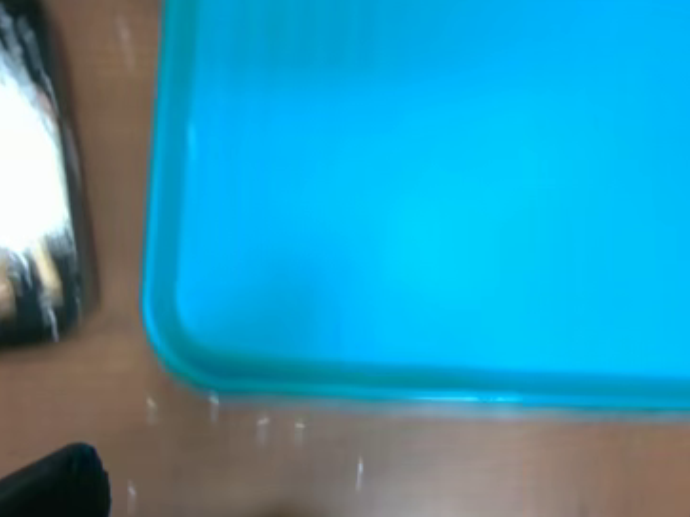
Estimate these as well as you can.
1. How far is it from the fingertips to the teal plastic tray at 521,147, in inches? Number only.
11.0
